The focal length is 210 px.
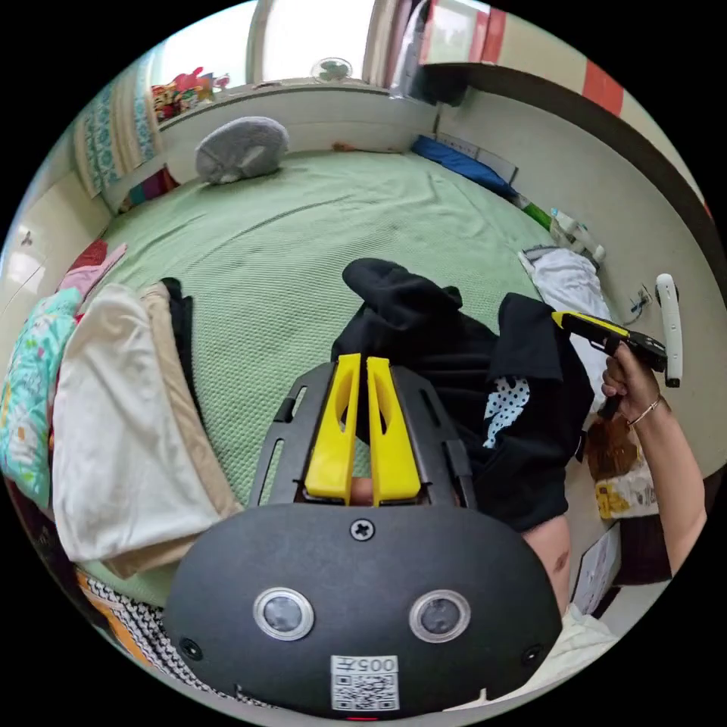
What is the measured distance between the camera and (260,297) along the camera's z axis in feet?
0.941

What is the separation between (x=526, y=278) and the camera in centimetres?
37.7

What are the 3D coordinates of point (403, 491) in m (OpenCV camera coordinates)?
(0.012, 0.040, 0.063)

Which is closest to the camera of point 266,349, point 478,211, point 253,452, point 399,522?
point 399,522

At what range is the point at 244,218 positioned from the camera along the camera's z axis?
1.274 feet

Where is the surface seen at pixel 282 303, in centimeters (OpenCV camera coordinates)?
(-12.3, -9.6, 28.6)

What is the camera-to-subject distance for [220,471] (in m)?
0.167

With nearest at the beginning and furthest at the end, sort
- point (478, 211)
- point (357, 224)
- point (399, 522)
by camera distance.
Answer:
1. point (399, 522)
2. point (357, 224)
3. point (478, 211)

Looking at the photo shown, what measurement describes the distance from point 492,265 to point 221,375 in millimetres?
532

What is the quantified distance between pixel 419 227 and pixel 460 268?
14.8cm

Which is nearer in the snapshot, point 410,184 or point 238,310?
point 238,310

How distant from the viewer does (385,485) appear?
6.5cm

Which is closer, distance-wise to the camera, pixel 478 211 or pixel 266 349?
pixel 266 349

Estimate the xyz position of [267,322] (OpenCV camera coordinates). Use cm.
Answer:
(-13.8, -6.4, 27.2)

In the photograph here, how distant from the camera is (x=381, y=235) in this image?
0.379 metres

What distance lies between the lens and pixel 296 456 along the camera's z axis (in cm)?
7.0

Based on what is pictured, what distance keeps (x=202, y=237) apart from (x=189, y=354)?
349 mm

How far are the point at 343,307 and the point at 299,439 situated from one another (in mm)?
249

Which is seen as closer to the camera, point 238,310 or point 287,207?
point 238,310

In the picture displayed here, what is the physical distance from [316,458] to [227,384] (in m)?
0.224

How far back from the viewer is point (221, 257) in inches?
12.52

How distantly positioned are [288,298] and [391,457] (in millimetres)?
285

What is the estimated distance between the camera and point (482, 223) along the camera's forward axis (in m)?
0.468
